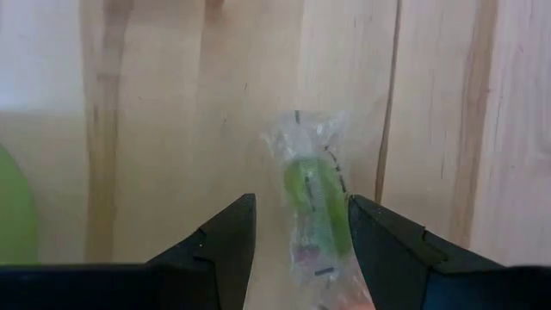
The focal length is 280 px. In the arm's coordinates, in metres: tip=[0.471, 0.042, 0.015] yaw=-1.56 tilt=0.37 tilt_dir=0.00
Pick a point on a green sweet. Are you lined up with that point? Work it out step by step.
Green sweet: pixel (316, 195)
Going straight down, the gripper lands at: (300, 201)
Error right in the picture ≈ 0.007 m
Error up in the picture ≈ 0.003 m
Picture right, in the arm's axes = (cos(yaw), sin(yaw)) = (cos(-1.56), sin(-1.56)) = (0.011, -1.000)
Picture up, in the arm's axes = (-sin(yaw), cos(yaw)) = (1.000, 0.011)
Move = error right * picture right + error up * picture up = 0.007 * (0.011, -1.000) + 0.003 * (1.000, 0.011) = (0.003, -0.007) m
Target = tip + move = (0.471, 0.042) + (0.003, -0.007) = (0.474, 0.035) m
Length of the move = sqrt(0.003^2 + (-0.007)^2) = 0.008 m
Lined up (within 0.02 m)? 0.008 < 0.02, so yes
